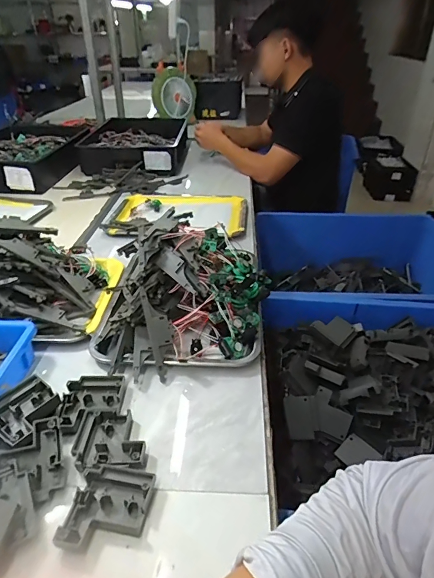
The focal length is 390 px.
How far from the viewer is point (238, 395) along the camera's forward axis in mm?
542

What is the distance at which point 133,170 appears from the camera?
130.8cm

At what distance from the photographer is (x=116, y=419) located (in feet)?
1.647

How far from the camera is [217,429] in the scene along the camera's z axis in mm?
502

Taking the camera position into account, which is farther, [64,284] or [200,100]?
[200,100]

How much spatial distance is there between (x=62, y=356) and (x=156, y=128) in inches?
48.77

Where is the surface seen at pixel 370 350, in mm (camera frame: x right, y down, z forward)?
(331, 133, 837)

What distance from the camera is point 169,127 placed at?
1609 mm

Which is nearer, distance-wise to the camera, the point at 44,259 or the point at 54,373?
the point at 54,373

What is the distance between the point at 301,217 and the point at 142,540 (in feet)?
3.613

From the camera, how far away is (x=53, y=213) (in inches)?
44.82

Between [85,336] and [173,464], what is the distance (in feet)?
0.883

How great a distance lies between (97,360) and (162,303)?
12.8cm

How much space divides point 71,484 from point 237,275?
0.384 m

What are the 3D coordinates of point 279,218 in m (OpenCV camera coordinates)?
(0.211, -0.238, 1.310)

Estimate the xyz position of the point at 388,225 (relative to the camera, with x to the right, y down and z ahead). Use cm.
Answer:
(54.6, -20.1, 124.0)

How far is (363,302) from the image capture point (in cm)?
87.1

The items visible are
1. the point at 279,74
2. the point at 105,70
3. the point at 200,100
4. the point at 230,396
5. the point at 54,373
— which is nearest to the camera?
the point at 230,396

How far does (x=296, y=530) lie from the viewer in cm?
32.0

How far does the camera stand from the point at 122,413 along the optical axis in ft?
1.679

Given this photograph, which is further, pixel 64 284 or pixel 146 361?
pixel 64 284

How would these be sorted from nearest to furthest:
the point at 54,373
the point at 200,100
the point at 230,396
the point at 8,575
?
the point at 8,575 → the point at 230,396 → the point at 54,373 → the point at 200,100

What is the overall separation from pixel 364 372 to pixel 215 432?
45.2 cm
